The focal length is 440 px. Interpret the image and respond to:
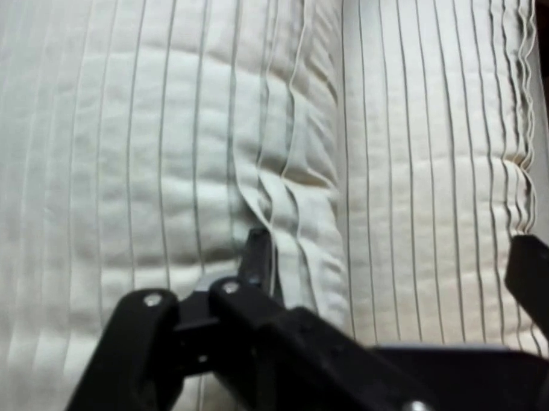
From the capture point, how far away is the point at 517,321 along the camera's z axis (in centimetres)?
27.0

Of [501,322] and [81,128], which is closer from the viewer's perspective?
[81,128]

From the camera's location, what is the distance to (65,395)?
0.474 feet

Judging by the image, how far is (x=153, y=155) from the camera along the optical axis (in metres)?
0.161

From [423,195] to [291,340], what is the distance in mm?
210

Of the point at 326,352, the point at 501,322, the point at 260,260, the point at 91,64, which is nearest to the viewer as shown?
the point at 326,352

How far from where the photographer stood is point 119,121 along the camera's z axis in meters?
0.163

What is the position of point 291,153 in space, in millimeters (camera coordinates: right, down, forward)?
(7, -21, 180)

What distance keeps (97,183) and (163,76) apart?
0.045 meters

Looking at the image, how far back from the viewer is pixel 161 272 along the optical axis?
0.156m

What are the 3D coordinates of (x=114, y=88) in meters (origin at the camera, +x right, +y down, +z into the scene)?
(-0.058, -0.043, 0.165)

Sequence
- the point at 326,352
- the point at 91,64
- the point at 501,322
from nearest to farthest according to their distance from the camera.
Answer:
1. the point at 326,352
2. the point at 91,64
3. the point at 501,322

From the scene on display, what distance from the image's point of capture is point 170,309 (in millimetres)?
105

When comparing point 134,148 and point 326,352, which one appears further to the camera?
point 134,148

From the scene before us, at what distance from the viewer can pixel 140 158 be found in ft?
0.526

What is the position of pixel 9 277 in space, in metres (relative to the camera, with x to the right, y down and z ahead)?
(-0.093, 0.025, 0.161)

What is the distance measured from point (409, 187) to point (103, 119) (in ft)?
0.611

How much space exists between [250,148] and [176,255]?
1.91 inches

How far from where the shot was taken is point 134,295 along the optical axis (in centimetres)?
10.9

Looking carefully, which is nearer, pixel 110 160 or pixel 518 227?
pixel 110 160

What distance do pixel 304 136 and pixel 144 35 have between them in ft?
0.237

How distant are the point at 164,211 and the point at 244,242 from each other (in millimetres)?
30

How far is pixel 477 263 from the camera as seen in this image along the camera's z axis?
10.66 inches
